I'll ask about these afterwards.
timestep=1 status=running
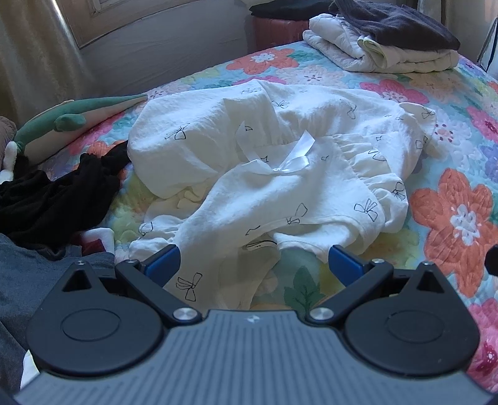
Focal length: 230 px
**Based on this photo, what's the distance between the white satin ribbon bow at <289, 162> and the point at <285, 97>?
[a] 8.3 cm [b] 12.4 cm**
[b]

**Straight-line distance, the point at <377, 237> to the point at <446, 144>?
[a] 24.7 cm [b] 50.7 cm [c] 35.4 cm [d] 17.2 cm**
[a]

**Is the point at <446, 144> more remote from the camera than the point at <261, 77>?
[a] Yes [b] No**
[b]

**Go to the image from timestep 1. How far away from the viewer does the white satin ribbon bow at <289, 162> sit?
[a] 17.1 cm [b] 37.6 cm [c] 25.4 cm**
[c]

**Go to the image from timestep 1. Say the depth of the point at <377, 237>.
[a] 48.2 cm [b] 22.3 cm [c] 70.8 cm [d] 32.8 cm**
[b]

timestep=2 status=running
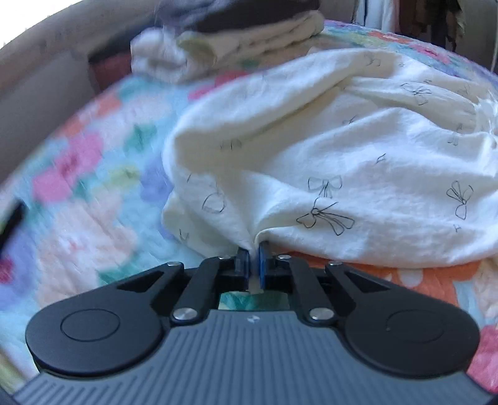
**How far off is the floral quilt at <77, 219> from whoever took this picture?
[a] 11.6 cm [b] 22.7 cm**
[b]

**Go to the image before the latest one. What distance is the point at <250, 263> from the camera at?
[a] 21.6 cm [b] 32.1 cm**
[a]

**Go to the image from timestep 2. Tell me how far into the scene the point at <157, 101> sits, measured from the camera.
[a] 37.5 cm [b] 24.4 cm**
[a]

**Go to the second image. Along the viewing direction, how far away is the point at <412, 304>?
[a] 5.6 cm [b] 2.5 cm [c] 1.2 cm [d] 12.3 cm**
[a]

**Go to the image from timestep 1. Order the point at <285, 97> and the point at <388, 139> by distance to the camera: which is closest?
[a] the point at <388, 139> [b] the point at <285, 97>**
[a]

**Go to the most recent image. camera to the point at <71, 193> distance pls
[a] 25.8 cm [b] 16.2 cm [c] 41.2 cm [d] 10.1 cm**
[a]

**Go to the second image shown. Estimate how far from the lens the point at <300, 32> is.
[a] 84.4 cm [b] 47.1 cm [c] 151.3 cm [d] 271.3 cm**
[b]

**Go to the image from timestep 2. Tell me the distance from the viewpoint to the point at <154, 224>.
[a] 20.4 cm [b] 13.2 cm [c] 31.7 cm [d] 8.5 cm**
[a]

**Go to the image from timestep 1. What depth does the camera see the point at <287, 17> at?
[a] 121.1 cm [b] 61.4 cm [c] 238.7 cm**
[b]

